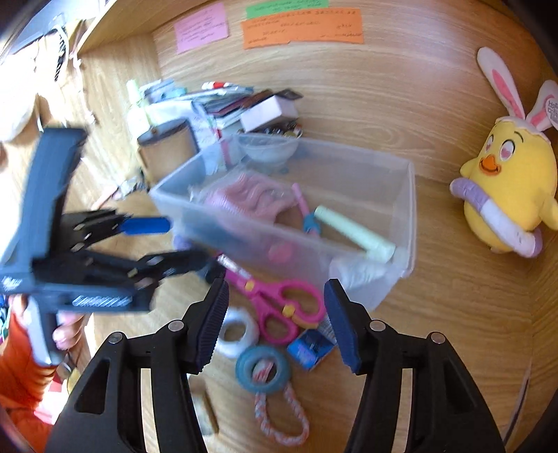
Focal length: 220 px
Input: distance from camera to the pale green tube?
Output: 20.0 centimeters
